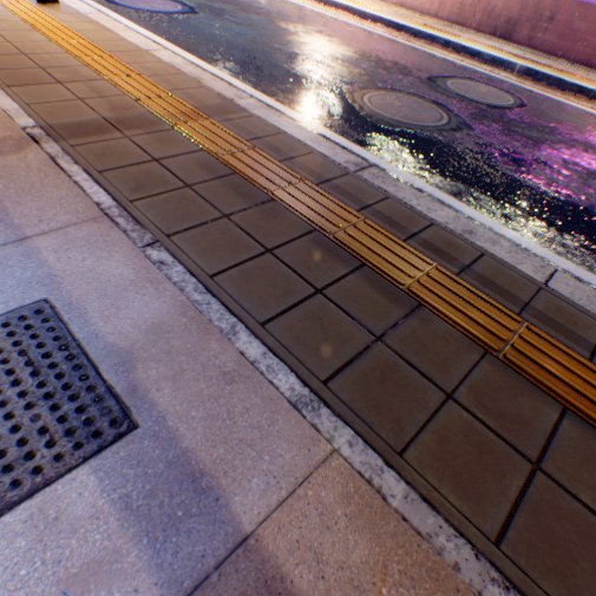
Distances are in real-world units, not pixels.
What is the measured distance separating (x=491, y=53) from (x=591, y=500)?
852 cm

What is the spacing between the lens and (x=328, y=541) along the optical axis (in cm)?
101

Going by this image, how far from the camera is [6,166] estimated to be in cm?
206

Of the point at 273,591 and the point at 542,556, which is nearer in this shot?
the point at 273,591

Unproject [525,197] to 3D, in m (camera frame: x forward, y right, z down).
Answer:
(3.19, 2.01, -0.88)

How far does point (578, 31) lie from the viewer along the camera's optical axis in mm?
7335

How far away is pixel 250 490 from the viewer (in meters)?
1.08

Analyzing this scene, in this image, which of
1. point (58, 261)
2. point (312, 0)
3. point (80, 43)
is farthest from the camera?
point (312, 0)

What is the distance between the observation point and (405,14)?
30.3ft

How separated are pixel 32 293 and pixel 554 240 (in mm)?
3211

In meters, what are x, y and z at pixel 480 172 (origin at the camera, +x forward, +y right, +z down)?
(3.43, 1.72, -1.17)

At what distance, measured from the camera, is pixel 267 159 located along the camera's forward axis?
8.30ft

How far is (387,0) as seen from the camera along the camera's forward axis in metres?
9.86

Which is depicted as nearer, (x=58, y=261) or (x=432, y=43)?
(x=58, y=261)

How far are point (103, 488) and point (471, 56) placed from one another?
9084mm

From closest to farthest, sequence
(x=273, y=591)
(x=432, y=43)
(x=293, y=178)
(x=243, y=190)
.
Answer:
(x=273, y=591) < (x=243, y=190) < (x=293, y=178) < (x=432, y=43)

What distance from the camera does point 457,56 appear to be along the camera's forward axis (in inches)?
292

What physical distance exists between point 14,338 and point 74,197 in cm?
89

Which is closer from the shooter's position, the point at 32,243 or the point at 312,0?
the point at 32,243

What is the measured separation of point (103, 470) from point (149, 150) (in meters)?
1.95

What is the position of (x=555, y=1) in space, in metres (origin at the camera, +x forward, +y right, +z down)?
(7.42, 5.31, -6.09)

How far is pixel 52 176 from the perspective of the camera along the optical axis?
2058 mm

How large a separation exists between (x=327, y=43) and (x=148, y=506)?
7372mm
